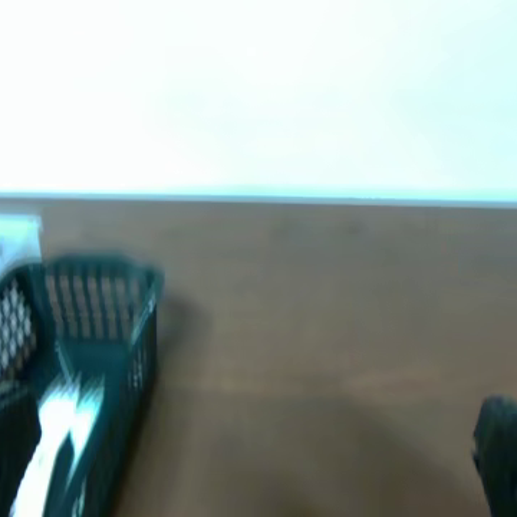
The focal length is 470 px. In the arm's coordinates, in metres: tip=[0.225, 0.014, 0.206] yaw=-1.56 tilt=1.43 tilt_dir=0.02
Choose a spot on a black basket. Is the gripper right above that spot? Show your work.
Black basket: pixel (61, 320)
Where the gripper would land: below the picture
Offset right in the picture ≈ -0.178 m
Offset up in the picture ≈ 0.244 m
Picture right, in the arm's axes = (cos(yaw), sin(yaw)) = (cos(-1.56), sin(-1.56)) = (0.011, -1.000)
Picture up, in the arm's axes = (-sin(yaw), cos(yaw)) = (1.000, 0.011)
Move = offset right · picture right + offset up · picture up = -0.178 · (0.011, -1.000) + 0.244 · (1.000, 0.011) = (0.242, 0.181) m
New position = tip + move = (0.225, 0.014) + (0.242, 0.181) = (0.467, 0.195) m
Distance to move = √(0.242² + 0.181²) = 0.302 m
Lined up (within 0.02 m)? 0.302 ≥ 0.02, so no
